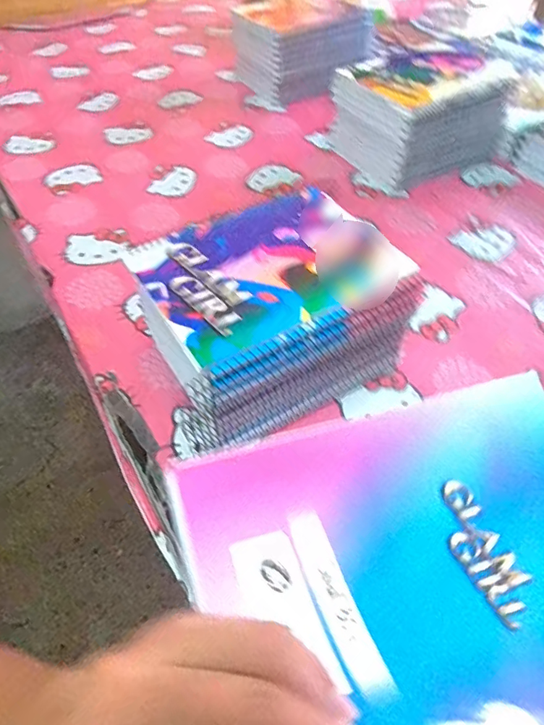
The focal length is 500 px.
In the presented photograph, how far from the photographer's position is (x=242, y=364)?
1.144 feet

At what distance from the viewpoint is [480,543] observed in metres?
0.223

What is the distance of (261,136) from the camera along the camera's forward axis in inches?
32.19

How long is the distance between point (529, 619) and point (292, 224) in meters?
0.341

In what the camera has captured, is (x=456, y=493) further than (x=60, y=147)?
No

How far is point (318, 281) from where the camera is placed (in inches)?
15.47

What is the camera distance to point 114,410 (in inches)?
18.29

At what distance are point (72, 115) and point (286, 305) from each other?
0.711m

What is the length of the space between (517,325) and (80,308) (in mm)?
473

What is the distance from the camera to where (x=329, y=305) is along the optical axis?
375 millimetres

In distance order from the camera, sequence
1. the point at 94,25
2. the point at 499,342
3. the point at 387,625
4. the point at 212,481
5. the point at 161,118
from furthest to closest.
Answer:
the point at 94,25, the point at 161,118, the point at 499,342, the point at 212,481, the point at 387,625

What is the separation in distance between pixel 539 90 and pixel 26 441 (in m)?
1.518

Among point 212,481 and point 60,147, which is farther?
point 60,147

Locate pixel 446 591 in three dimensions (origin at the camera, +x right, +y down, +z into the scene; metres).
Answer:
(0.074, 0.098, 0.212)

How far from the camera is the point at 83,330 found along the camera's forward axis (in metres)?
0.526

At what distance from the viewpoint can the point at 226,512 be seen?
21.3 centimetres

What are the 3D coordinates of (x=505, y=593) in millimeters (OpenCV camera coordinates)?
(100, 98, 211)

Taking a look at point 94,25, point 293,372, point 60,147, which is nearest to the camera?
point 293,372

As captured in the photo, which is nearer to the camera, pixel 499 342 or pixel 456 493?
pixel 456 493

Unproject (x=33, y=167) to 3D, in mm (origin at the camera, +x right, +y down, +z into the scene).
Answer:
(-357, -291, 741)

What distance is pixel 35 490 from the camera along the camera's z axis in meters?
1.404

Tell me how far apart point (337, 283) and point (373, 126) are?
398 millimetres

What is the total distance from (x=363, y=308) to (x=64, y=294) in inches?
13.73
